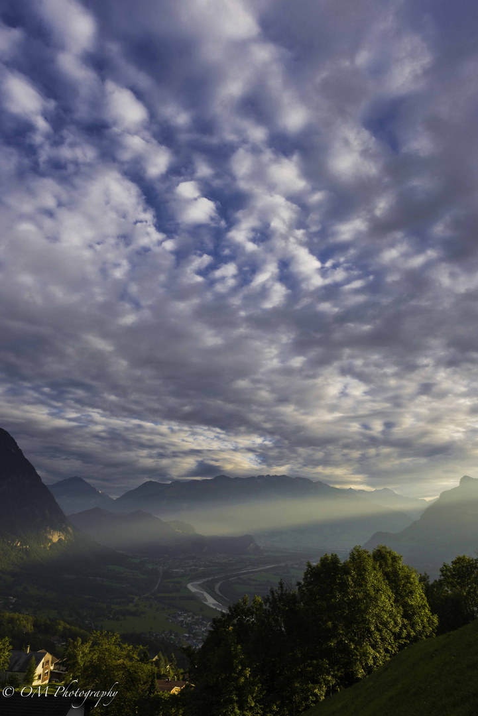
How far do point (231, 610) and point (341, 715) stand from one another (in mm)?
31128

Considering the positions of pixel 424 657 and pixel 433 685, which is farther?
pixel 424 657

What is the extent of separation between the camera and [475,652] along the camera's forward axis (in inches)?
1047

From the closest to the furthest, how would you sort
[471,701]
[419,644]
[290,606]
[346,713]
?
[471,701] → [346,713] → [419,644] → [290,606]

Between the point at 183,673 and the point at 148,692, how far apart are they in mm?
6228

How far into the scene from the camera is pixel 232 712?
3703 centimetres

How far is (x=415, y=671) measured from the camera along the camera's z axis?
2964cm

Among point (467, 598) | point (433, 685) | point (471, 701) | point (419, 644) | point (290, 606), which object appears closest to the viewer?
point (471, 701)

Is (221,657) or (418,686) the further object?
(221,657)

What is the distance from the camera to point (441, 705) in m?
21.3

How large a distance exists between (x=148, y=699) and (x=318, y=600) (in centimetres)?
2988

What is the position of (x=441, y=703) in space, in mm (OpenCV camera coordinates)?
(12650, 21518, 21516)

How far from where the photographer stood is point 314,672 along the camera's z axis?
4016 centimetres

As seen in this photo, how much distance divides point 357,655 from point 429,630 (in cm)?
1868

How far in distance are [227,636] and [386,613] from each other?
22.4 meters

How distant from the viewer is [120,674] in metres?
57.2

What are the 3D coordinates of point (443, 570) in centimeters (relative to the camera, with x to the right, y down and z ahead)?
(4464, 4646, 7544)

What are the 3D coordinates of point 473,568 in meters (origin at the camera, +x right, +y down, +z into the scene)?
(48.07, 43.24, 70.88)

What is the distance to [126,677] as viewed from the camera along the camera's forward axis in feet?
190

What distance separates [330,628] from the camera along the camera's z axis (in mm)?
43094

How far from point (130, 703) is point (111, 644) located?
33.3 feet

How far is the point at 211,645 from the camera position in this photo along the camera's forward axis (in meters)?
53.2

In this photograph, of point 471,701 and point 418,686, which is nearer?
point 471,701
